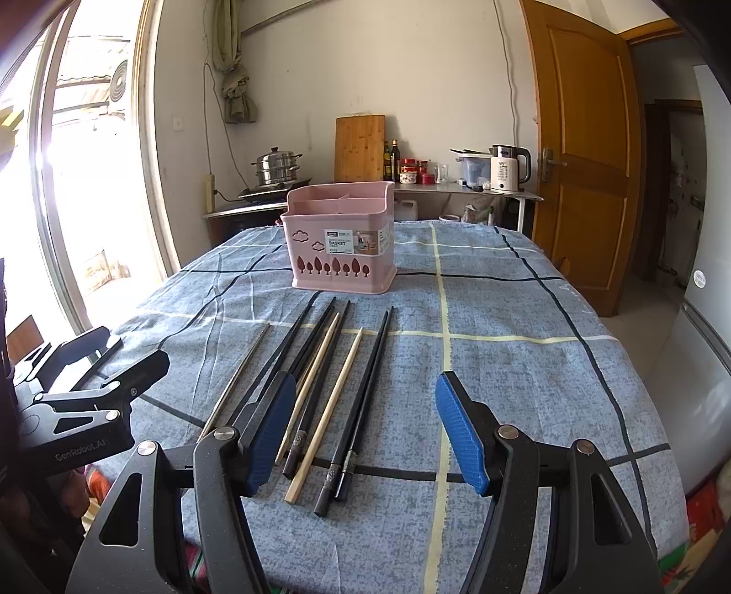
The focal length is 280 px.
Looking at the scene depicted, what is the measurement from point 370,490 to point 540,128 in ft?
5.265

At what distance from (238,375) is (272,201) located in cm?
134.8

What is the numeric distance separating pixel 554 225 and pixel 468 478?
1623mm

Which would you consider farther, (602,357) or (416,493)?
(602,357)

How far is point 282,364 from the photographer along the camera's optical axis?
10.48 inches

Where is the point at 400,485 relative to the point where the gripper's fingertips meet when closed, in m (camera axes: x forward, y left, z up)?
(0.024, -0.023, -0.078)

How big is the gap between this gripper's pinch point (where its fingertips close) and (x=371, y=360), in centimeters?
13.3

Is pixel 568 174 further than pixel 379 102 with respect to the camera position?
No

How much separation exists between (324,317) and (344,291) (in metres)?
0.074

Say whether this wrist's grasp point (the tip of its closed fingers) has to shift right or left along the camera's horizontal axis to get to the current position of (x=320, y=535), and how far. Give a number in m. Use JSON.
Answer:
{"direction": "left", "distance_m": 0.027}

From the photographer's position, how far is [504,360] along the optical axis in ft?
0.804

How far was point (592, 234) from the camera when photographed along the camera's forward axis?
3.910 ft

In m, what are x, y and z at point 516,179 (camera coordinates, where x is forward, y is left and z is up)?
(1.099, -0.733, 0.609)

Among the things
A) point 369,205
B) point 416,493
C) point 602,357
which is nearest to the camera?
point 416,493

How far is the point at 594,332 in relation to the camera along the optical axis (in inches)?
9.90

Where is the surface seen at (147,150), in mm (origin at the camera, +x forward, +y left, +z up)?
(974, 1138, 823)

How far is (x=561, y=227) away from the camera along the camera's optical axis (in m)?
1.228

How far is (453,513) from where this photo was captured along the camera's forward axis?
0.129 metres

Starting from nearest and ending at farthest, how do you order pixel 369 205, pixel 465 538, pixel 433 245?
pixel 465 538, pixel 369 205, pixel 433 245

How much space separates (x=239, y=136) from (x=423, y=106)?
4.135ft

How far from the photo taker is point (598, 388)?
18.6 cm

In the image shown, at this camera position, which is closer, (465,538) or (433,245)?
(465,538)

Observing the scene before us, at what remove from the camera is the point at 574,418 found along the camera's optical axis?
16.8 centimetres

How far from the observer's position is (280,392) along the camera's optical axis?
0.316 feet

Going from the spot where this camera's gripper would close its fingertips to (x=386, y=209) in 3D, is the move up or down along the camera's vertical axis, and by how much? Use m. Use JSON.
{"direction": "up", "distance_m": 0.162}

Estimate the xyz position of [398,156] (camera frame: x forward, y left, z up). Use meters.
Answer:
(1.520, -0.212, 0.912)

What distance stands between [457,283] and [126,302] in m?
2.959
